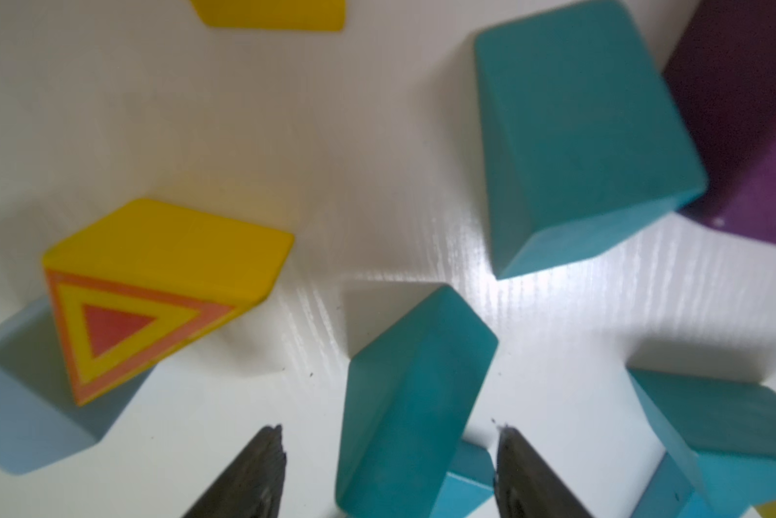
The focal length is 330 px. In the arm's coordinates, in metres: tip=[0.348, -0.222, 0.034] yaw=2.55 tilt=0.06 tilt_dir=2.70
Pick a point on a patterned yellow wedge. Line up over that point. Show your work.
Patterned yellow wedge: pixel (150, 302)
Where the gripper would land: (390, 444)
Offset right in the image ≈ -0.045 m
Offset up in the image ≈ 0.054 m
Image right, in the arm's axes = (cos(yaw), sin(yaw)) = (cos(2.55), sin(2.55)) = (-0.830, 0.558)
Image up, in the arm's axes = (-sin(yaw), cos(yaw)) = (-0.558, -0.830)
Move = offset right × image right + offset up × image up = -0.045 × (-0.830, 0.558) + 0.054 × (-0.558, -0.830) = (0.007, -0.070) m
Goal = tip + move = (0.348, -0.222) + (0.007, -0.070) = (0.355, -0.292) m
Distance to move = √(0.007² + (-0.070)²) = 0.070 m
Lined up already (within 0.02 m)? 0.070 ≥ 0.02, so no
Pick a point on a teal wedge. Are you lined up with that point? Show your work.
Teal wedge: pixel (409, 413)
Where the gripper would land: (390, 444)
Offset right in the image ≈ 0.004 m
Offset up in the image ≈ 0.019 m
Image right, in the arm's axes = (cos(yaw), sin(yaw)) = (cos(2.55), sin(2.55)) = (-0.830, 0.558)
Image up, in the arm's axes = (-sin(yaw), cos(yaw)) = (-0.558, -0.830)
Move = offset right × image right + offset up × image up = 0.004 × (-0.830, 0.558) + 0.019 × (-0.558, -0.830) = (-0.014, -0.014) m
Goal = tip + move = (0.348, -0.222) + (-0.014, -0.014) = (0.334, -0.236) m
Distance to move = √((-0.014)² + (-0.014)²) = 0.01980 m
Lined up (within 0.02 m)? 0.01980 < 0.02, so yes
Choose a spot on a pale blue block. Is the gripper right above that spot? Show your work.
Pale blue block: pixel (9, 408)
Where the gripper would land: (390, 444)
Offset right in the image ≈ -0.081 m
Offset up in the image ≈ 0.030 m
Image right, in the arm's axes = (cos(yaw), sin(yaw)) = (cos(2.55), sin(2.55)) = (-0.830, 0.558)
Image up, in the arm's axes = (-sin(yaw), cos(yaw)) = (-0.558, -0.830)
Move = offset right × image right + offset up × image up = -0.081 × (-0.830, 0.558) + 0.030 × (-0.558, -0.830) = (0.050, -0.070) m
Goal = tip + move = (0.348, -0.222) + (0.050, -0.070) = (0.398, -0.292) m
Distance to move = √(0.050² + (-0.070)²) = 0.086 m
Lined up (within 0.02 m)? 0.086 ≥ 0.02, so no
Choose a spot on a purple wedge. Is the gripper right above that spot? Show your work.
Purple wedge: pixel (774, 134)
Where the gripper would land: (390, 444)
Offset right in the image ≈ 0.059 m
Offset up in the image ≈ 0.081 m
Image right, in the arm's axes = (cos(yaw), sin(yaw)) = (cos(2.55), sin(2.55)) = (-0.830, 0.558)
Image up, in the arm's axes = (-sin(yaw), cos(yaw)) = (-0.558, -0.830)
Move = offset right × image right + offset up × image up = 0.059 × (-0.830, 0.558) + 0.081 × (-0.558, -0.830) = (-0.094, -0.034) m
Goal = tip + move = (0.348, -0.222) + (-0.094, -0.034) = (0.254, -0.256) m
Distance to move = √((-0.094)² + (-0.034)²) = 0.100 m
Lined up (within 0.02 m)? 0.100 ≥ 0.02, so no
